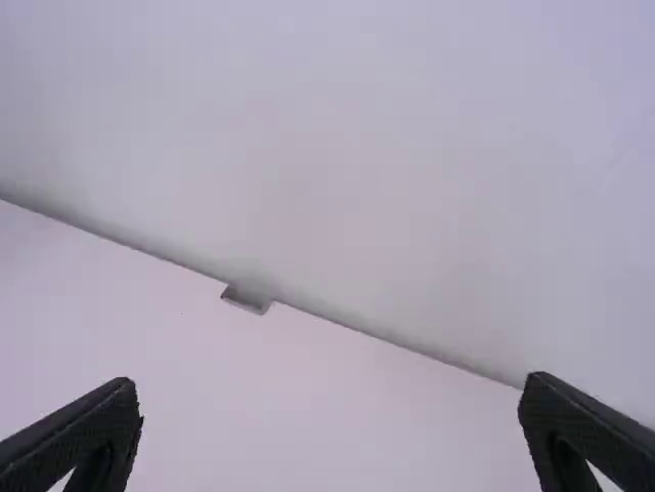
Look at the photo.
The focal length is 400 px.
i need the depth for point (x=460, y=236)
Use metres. 0.442 metres.
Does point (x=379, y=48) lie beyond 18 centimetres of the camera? Yes.
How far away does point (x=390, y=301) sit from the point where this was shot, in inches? 20.6 inches.
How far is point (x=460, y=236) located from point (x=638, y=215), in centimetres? 16.3 centimetres.
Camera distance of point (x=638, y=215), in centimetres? 37.5 centimetres.
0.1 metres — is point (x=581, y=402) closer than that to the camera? Yes.
